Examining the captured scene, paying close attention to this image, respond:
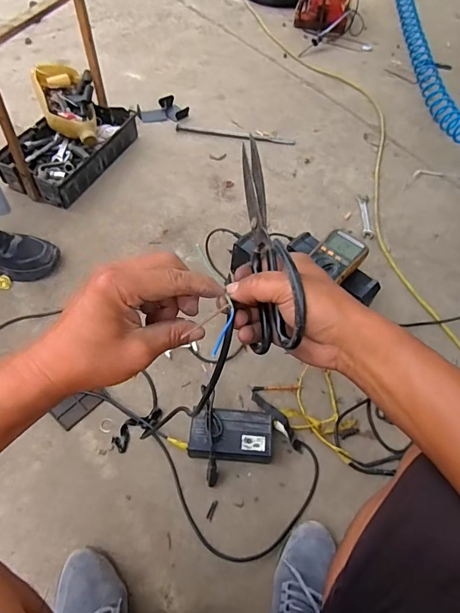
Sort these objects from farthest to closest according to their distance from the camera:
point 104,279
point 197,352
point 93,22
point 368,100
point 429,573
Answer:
point 93,22
point 368,100
point 197,352
point 429,573
point 104,279

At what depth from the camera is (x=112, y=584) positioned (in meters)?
0.582

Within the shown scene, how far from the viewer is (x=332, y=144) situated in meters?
1.124

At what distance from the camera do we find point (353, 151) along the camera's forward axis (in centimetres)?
110.7

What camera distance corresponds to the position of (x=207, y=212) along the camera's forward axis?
1.007 meters

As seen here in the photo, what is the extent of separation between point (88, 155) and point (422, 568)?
1021mm

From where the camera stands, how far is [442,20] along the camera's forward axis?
1.386m

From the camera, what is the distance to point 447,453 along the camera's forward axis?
0.928 ft

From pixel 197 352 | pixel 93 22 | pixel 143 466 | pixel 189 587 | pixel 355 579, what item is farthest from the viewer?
pixel 93 22

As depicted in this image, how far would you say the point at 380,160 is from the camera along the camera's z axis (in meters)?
1.083

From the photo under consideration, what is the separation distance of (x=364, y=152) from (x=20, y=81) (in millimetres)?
1021

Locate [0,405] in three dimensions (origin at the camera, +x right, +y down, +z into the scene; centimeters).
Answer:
(-14.4, 6.2, 25.6)

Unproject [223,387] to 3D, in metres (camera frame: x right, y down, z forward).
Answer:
(-0.012, 0.157, 0.791)

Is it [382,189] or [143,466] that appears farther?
[382,189]

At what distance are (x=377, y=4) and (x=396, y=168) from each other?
773 mm

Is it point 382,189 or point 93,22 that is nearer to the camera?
point 382,189

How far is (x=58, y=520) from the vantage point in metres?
0.649

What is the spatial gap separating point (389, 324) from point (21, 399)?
0.261 m

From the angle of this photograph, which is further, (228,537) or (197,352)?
(197,352)

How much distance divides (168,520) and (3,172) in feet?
2.784

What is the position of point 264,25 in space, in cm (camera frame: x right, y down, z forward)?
(11.8, -95.4, 138.9)

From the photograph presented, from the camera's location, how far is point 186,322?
0.322 m

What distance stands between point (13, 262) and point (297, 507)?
2.352 feet
